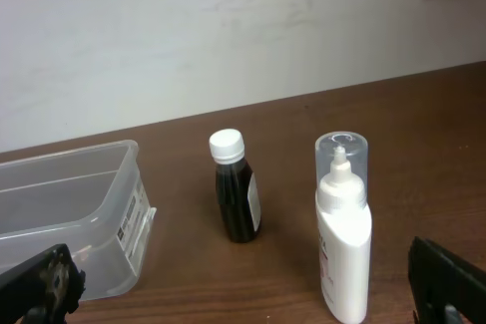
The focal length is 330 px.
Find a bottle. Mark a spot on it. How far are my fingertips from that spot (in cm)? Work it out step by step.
Where the fingertips would meet: at (226, 262), depth ≈ 9.5 cm
Bottle: at (236, 184), depth ≈ 29.6 cm
Forward = object depth - fingertip depth = 29.6 - 9.5 = 20.1 cm
Right of the fingertips ≈ 0.8 cm
Down from the fingertips ≈ 0.3 cm
Total distance = sqrt(forward^2 + right^2 + down^2) = sqrt(20.1^2 + 0.8^2 + 0.3^2) = 20.1 cm
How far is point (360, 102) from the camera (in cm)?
54.1
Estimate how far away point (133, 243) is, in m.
0.311
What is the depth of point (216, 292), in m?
0.284
